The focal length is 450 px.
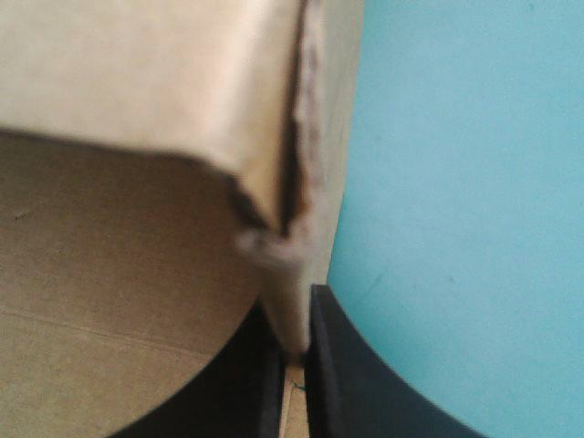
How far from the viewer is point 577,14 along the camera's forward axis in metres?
0.261

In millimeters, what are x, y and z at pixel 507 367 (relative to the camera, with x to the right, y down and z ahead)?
(108, 84, 226)

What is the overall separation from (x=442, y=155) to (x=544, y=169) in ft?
0.174

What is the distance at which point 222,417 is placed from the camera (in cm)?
6.3

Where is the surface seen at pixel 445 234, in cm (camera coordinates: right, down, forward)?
(8.3, 2.0, 24.3)

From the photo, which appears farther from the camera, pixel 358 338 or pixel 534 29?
pixel 534 29

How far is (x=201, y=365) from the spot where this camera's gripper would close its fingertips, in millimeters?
99

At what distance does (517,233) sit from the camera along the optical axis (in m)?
0.239

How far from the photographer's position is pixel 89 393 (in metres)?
0.202

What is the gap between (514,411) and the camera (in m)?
0.222

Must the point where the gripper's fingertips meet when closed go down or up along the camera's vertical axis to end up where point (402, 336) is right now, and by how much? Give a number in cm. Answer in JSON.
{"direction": "down", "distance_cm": 4.0}

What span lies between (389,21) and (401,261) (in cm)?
14.4

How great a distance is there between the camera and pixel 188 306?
21.0cm

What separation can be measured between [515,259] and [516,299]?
0.067 feet

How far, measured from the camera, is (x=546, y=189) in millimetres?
242

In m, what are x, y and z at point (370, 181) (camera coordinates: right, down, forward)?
(0.044, -0.009, 0.253)

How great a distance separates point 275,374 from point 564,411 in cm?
21.0

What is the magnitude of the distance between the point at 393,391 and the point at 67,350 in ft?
0.601

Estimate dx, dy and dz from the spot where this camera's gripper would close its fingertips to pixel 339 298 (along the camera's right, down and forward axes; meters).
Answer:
(0.025, 0.022, 0.120)

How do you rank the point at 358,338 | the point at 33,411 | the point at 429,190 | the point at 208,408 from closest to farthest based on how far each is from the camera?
the point at 208,408 → the point at 358,338 → the point at 33,411 → the point at 429,190

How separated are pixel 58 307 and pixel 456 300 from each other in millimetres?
196

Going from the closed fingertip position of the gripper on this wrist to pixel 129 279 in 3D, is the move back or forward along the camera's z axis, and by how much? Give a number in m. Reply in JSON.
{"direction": "forward", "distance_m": 0.092}

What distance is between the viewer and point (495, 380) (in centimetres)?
22.6

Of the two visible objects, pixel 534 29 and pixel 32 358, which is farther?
pixel 534 29

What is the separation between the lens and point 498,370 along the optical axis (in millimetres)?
227

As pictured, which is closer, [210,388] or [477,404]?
[210,388]

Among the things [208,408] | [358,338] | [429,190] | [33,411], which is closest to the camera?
[208,408]
